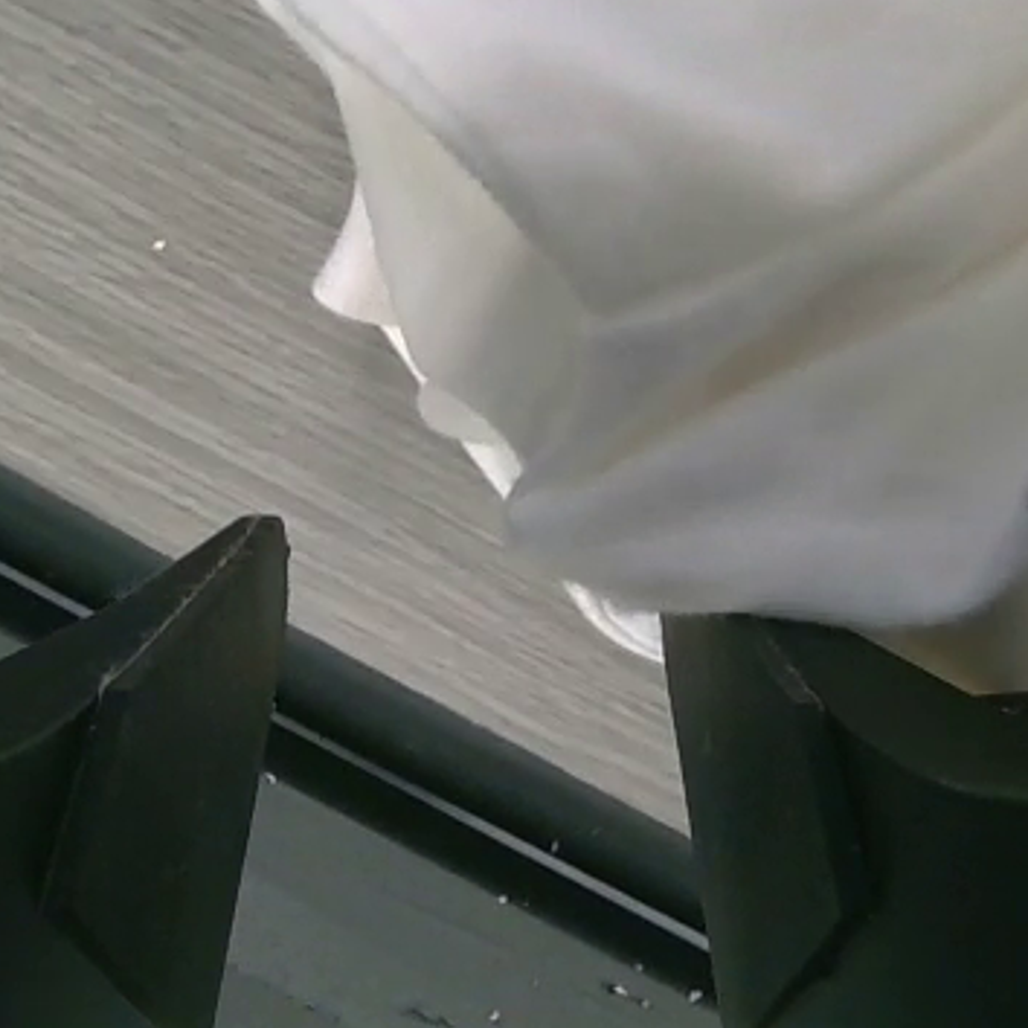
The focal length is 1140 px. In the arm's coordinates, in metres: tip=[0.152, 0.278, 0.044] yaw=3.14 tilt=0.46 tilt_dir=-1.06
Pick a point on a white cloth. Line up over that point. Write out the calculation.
White cloth: at (878, 114)
Spot straight below the gripper: (518, 436)
Gap right in the image: about 0.041 m
Gap up in the image: about 0.064 m
Image right, in the arm's axes = (cos(yaw), sin(yaw)) = (cos(3.14), sin(3.14)) = (-1.000, 0.002)
Image up, in the arm's axes = (-sin(yaw), cos(yaw)) = (-0.002, -1.000)
Move = gap right * image right + gap up * image up = 0.041 * (-1.000, 0.002) + 0.064 * (-0.002, -1.000) = (-0.041, -0.064) m
Target = tip + move = (0.152, 0.278) + (-0.041, -0.064) = (0.111, 0.214) m
Length of the move = sqrt((-0.041)^2 + (-0.064)^2) = 0.076 m
Lined up already (within 0.02 m)? 0.076 >= 0.02, so no
